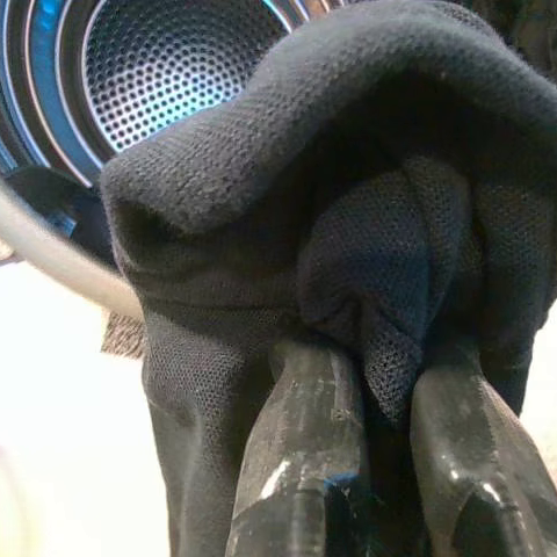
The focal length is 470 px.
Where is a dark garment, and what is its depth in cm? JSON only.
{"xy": [397, 182], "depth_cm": 7.2}
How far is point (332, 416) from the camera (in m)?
0.06
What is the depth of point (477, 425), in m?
0.06
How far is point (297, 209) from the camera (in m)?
0.08
